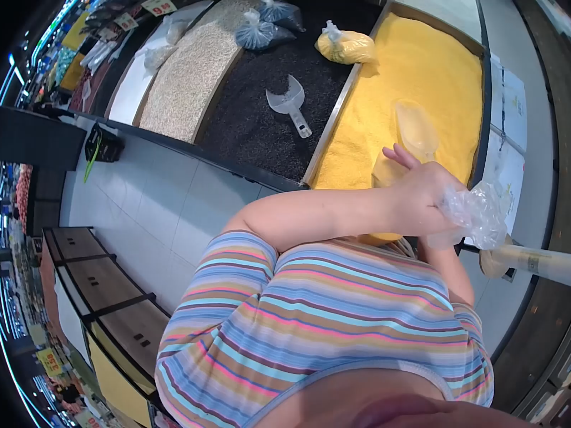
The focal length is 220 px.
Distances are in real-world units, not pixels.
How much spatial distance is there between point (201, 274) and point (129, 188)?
217.1cm

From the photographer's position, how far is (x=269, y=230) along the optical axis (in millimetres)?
275

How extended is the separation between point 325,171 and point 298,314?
15.85 inches

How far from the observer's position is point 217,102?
59.0 cm

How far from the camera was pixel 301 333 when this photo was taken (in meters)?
0.162

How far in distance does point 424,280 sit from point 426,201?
12.1 centimetres

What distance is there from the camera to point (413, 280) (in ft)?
0.727

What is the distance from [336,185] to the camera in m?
0.517

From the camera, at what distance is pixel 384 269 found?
0.235 m

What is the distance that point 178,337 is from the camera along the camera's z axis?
153mm

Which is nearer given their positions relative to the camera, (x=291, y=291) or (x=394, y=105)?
(x=291, y=291)

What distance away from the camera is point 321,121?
20.77 inches

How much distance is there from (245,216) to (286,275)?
11.0 cm

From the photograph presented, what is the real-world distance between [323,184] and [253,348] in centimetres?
44.0

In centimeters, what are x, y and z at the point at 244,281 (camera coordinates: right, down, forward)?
(-4.4, 7.0, 22.2)

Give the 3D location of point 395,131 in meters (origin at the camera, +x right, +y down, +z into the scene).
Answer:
(0.275, -0.214, 0.482)

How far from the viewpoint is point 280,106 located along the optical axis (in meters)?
0.512

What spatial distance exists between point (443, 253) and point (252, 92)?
0.620 metres

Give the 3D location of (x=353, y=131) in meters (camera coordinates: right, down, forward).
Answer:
(0.164, -0.203, 0.493)
